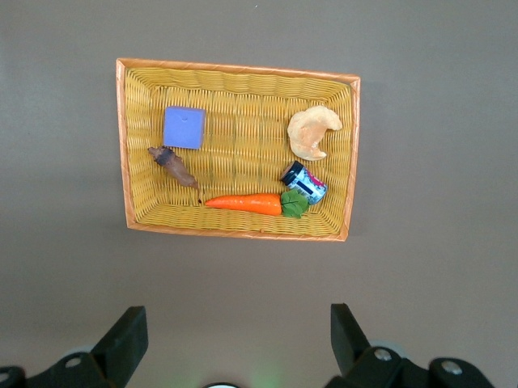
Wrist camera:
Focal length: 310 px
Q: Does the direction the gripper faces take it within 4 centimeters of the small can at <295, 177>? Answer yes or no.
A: No.
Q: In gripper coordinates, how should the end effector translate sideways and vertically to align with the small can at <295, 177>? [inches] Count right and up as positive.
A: (3.0, 1.8)
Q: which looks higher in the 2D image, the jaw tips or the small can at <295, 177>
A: The small can at <295, 177>.
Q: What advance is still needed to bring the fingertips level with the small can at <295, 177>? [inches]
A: 15.6
